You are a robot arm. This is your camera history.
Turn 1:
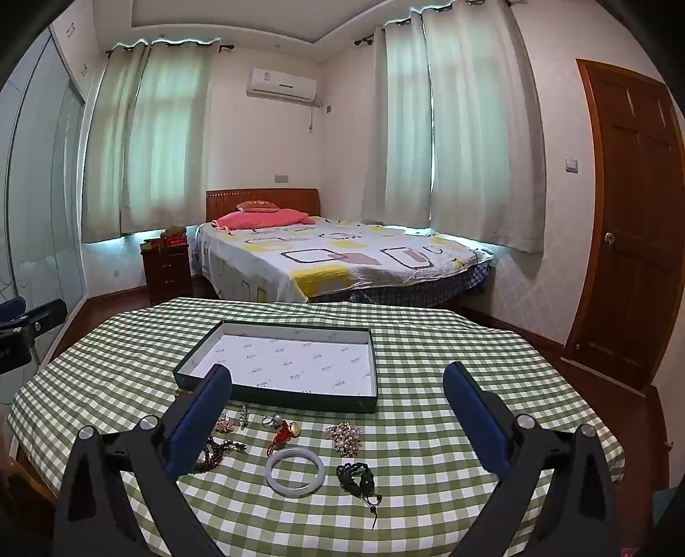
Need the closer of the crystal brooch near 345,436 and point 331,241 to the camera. the crystal brooch near 345,436
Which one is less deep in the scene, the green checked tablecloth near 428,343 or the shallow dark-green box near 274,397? the shallow dark-green box
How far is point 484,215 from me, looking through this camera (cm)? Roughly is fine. approximately 145 centimeters
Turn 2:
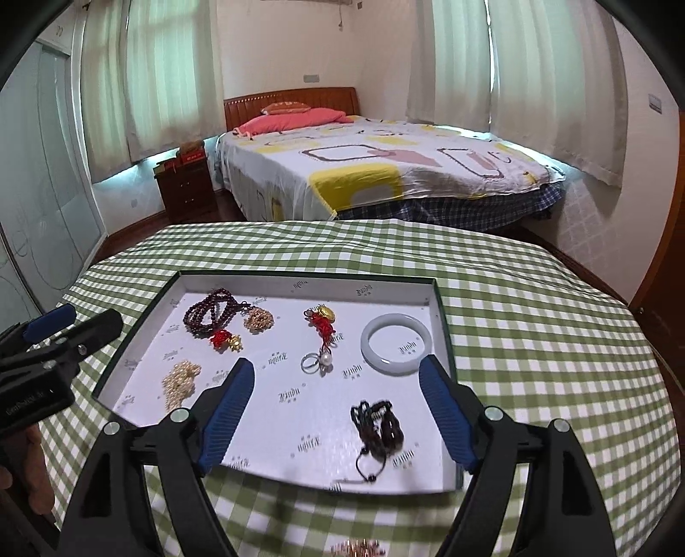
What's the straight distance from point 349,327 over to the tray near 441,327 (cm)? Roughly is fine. approximately 9 centimeters
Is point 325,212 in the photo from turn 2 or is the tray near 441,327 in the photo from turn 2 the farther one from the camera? point 325,212 in the photo from turn 2
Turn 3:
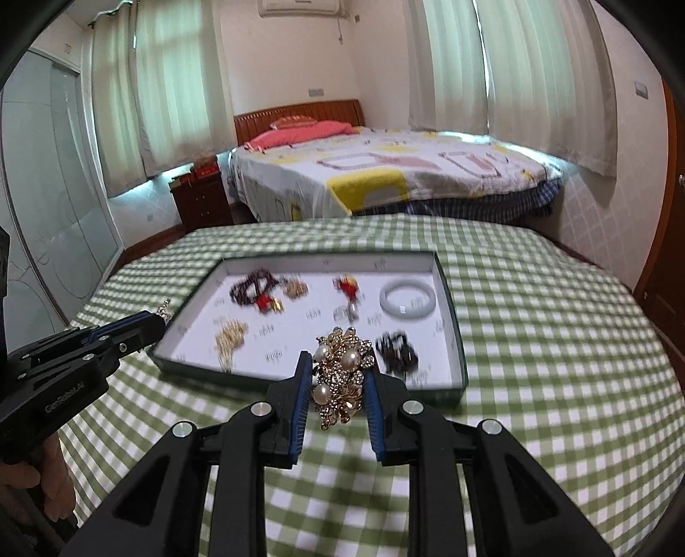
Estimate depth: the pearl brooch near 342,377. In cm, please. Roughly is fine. approximately 12 centimeters
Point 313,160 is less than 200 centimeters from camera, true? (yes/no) yes
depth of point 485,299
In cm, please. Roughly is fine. approximately 30 centimeters
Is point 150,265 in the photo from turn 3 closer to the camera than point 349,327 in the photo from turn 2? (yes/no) no
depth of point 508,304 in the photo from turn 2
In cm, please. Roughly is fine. approximately 28 centimeters
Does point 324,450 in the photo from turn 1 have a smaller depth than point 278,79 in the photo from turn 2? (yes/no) yes
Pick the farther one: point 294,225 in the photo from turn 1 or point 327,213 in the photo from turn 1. point 327,213 in the photo from turn 1
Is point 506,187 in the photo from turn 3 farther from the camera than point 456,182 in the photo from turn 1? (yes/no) no
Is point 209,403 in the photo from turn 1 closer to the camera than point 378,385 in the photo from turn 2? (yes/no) yes
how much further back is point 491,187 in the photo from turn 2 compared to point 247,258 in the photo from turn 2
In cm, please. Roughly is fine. approximately 32 centimeters
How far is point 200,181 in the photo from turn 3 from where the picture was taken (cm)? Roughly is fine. approximately 180 centimeters
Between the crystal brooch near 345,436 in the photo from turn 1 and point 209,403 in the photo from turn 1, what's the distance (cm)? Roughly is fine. approximately 26 centimeters
